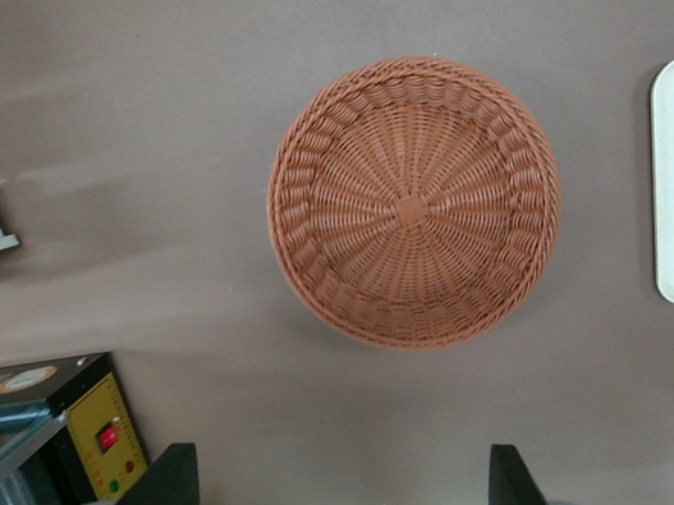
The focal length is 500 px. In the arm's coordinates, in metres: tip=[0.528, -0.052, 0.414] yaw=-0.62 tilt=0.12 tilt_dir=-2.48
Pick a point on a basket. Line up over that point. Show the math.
Basket: pixel (413, 197)
Going straight down, the gripper lands at: (383, 239)
Offset right in the image ≈ 0.032 m
Offset up in the image ≈ 0.045 m
Image right, in the arm's axes = (cos(yaw), sin(yaw)) = (cos(-0.62), sin(-0.62)) = (0.814, -0.581)
Image up, in the arm's axes = (-sin(yaw), cos(yaw)) = (0.581, 0.814)
Move = offset right · image right + offset up · image up = 0.032 · (0.814, -0.581) + 0.045 · (0.581, 0.814) = (0.052, 0.018) m
Target = tip + move = (0.528, -0.052) + (0.052, 0.018) = (0.580, -0.034) m
Length of the move = √(0.052² + 0.018²) = 0.055 m
Lined up already (within 0.02 m)? 0.055 ≥ 0.02, so no
